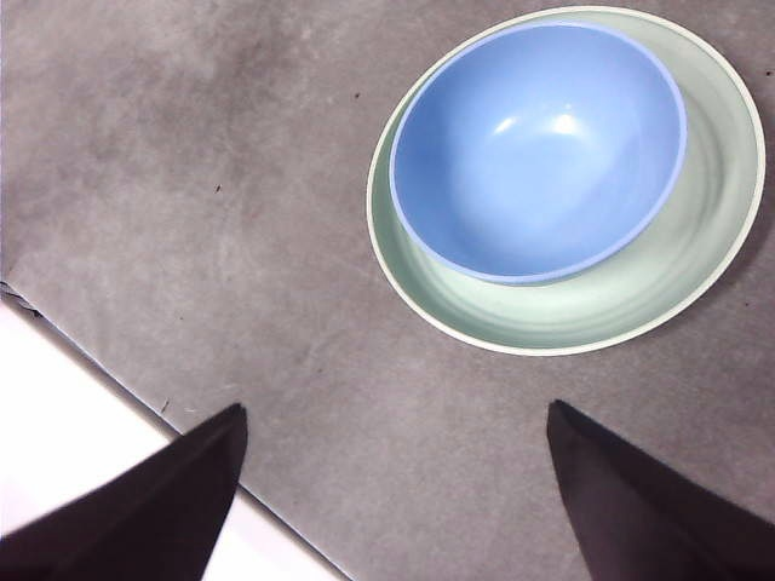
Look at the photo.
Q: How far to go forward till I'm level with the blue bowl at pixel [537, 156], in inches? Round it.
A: 9 inches
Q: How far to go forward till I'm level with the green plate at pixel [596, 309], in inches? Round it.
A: 6 inches
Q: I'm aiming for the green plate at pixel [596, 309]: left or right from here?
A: Right
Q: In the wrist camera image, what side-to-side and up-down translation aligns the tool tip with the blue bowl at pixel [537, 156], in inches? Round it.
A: Right by 3 inches and up by 1 inch
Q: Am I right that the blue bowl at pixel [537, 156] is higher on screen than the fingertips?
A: Yes
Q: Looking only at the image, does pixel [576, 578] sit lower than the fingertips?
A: Yes
